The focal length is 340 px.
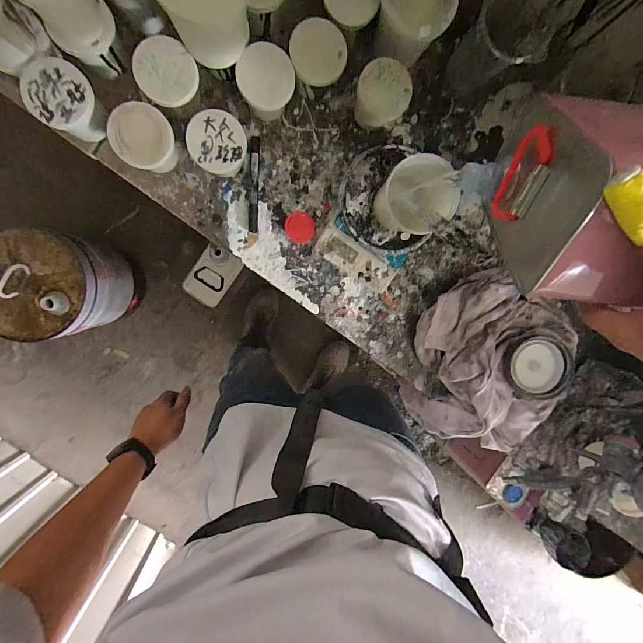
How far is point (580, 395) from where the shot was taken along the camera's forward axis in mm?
621

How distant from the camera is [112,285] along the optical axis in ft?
3.147

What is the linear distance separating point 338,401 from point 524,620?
55.71 inches

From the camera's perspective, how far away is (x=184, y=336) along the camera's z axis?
124.7 cm

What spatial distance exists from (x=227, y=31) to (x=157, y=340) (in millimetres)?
1065

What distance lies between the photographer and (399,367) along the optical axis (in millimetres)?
588

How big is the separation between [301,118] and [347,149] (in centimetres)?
8.1

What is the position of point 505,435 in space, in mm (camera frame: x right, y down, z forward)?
(318, 198, 585)

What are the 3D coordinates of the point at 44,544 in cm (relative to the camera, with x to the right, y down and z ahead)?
(-28.2, 22.7, 34.4)

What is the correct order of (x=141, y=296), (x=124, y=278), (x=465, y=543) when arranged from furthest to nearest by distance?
(x=465, y=543) → (x=141, y=296) → (x=124, y=278)

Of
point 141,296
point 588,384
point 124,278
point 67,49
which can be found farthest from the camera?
point 141,296

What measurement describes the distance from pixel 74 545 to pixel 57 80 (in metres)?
0.522

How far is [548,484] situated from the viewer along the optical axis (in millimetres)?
581

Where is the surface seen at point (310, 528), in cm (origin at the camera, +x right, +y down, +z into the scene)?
(-0.9, 16.6, 27.0)

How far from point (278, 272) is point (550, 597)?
6.764ft

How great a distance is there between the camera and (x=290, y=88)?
1.432 ft

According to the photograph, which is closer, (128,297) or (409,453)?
(409,453)

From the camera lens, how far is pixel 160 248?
1165mm

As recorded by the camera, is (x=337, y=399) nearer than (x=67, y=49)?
No

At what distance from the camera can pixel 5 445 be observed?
1.110 metres

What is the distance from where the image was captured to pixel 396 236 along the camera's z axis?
1.664 feet

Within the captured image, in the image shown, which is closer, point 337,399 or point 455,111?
point 455,111

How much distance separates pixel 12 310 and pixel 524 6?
115.6 cm
